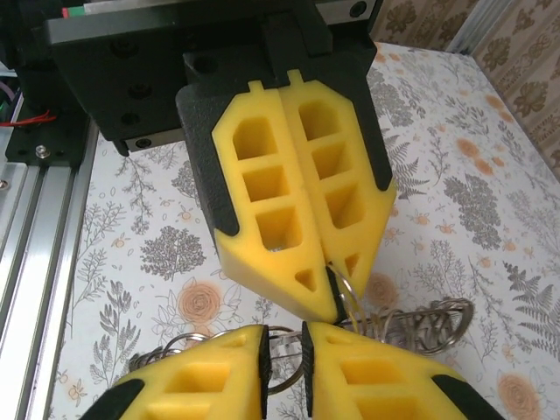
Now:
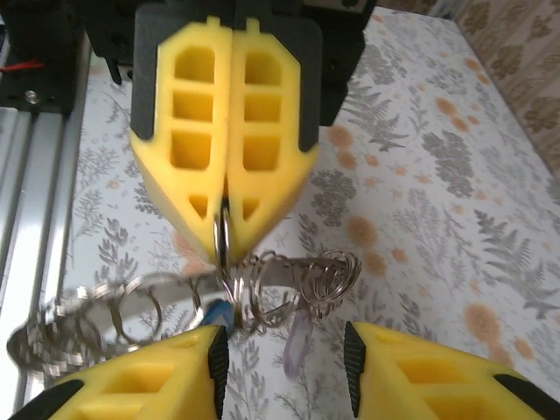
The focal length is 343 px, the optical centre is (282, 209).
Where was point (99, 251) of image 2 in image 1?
[100, 318]
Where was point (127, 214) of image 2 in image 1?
[131, 276]
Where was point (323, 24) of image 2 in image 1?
moved
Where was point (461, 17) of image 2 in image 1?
[480, 52]
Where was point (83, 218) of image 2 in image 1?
[86, 281]
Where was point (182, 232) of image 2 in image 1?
moved
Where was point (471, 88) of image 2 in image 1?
[493, 127]
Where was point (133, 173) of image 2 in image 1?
[140, 230]
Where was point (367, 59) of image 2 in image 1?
[384, 100]
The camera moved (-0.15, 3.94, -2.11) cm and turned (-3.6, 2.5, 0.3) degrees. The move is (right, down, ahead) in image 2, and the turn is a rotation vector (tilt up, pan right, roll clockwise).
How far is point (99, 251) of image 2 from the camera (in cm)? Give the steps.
Same point in image 1: (100, 318)
Lens distortion: small
Corrected for the turn = (100, 318) rotated by (3.6, -2.5, -0.3) degrees = (84, 298)
Disparity in y = 298 - 251 = 47 px
Pixels from centre = 298 - 209 = 89 px
Depth = (focal length * move down - pixels from centre * move ahead) / disparity = (343 * 3.94 - 89 * (-2.11)) / 47 = (1351.42 - (-187.79)) / 47 = 1539.21 / 47 = 32.7 cm
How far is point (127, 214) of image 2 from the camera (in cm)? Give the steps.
Same point in image 1: (131, 276)
Lens distortion: small
Corrected for the turn = (131, 276) rotated by (3.6, -2.5, -0.3) degrees = (115, 256)
Disparity in y = 256 - 214 = 42 px
Pixels from centre = 256 - 209 = 47 px
Depth = (focal length * move down - pixels from centre * move ahead) / disparity = (343 * 3.94 - 47 * (-2.11)) / 42 = (1351.42 - (-99.17)) / 42 = 1450.59 / 42 = 34.5 cm
